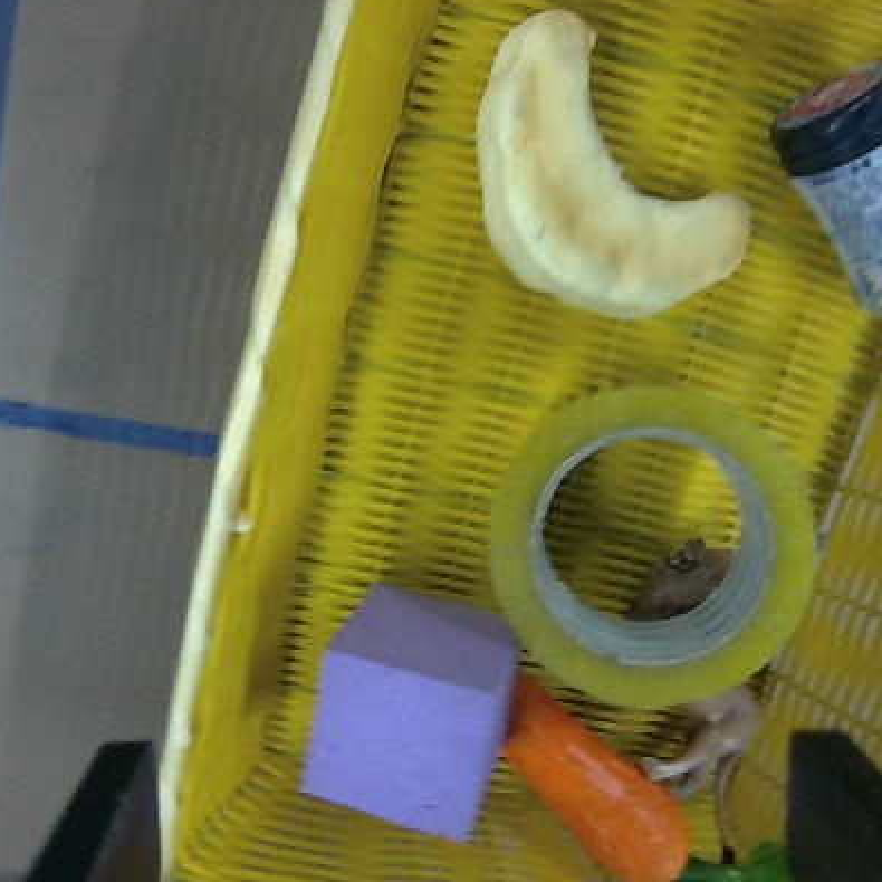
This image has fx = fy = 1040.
### Would you say the tape at [704, 650] is wider than 3 inches? Return a boolean.
True

